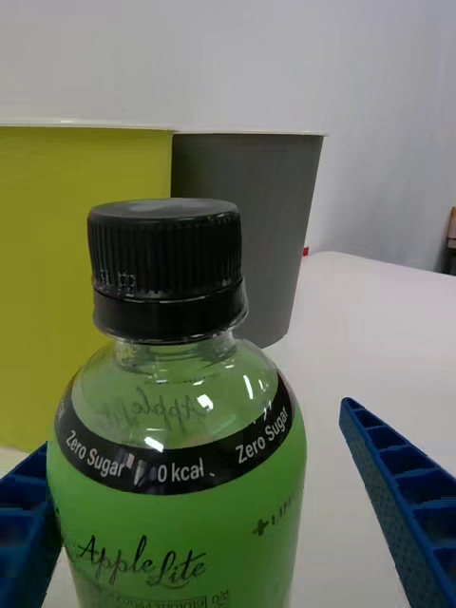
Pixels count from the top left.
depth from camera for the spot at pixel [76, 281]
Roughly is fine. Reply in plain English.
Answer:
Depth: 23 cm.
Which one is deeper in the image, the spot at pixel [143, 114] or the spot at pixel [278, 207]? Reply in plain English.
Answer:
The spot at pixel [143, 114] lies farther out.
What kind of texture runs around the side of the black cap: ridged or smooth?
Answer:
Ridged
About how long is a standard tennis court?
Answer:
About 24 metres
Judging from the image, how far is the spot at pixel [211, 489] from the bottle at [180, 456]? Roughly is fine. Reply in plain English.
Answer:
Estimated: 1 cm.
For this image, determine the depth of the bottle at [180, 456]. Roughly is fine. Reply in plain English.
Answer:
Looks like 7 cm.
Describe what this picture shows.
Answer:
A clear bottle of green Apple Lite drink with a black cap stands on a white surface between blue gripper fingers, with a yellow-green container and a dark grey one behind it.
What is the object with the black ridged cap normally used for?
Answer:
Holding a drink
